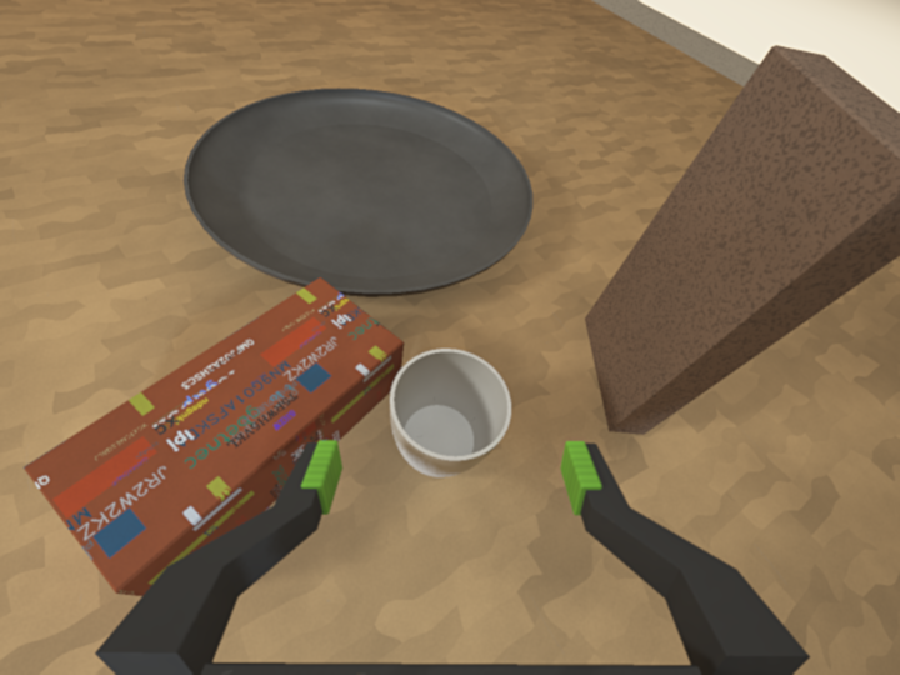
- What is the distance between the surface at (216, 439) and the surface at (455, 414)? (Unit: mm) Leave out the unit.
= 106
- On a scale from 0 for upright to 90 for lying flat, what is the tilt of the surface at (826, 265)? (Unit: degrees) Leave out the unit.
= 0
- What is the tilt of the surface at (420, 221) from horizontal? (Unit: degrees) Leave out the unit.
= 0
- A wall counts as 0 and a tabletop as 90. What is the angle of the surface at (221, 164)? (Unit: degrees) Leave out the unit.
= 65
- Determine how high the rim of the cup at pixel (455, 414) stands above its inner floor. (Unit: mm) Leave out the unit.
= 42
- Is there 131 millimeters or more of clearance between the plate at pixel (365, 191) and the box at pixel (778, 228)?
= nope
